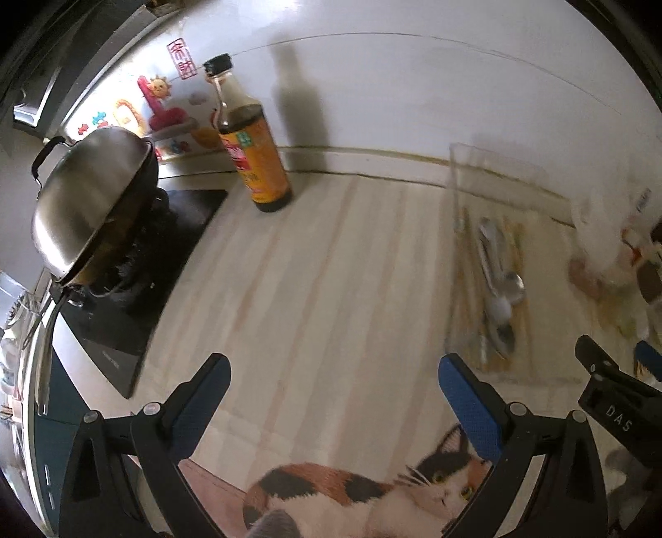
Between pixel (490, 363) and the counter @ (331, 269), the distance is 8.6 inches.
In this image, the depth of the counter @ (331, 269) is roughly 12.2 inches.
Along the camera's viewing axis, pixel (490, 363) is 9.1 inches out.
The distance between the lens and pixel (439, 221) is 12.7 inches.
